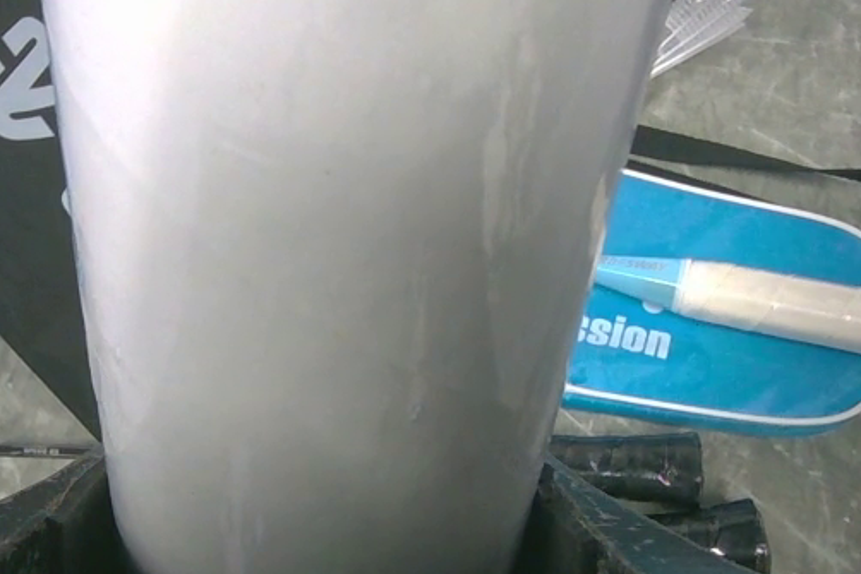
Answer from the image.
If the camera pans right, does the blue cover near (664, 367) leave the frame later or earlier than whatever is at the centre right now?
later
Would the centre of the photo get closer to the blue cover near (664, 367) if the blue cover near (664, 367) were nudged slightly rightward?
no
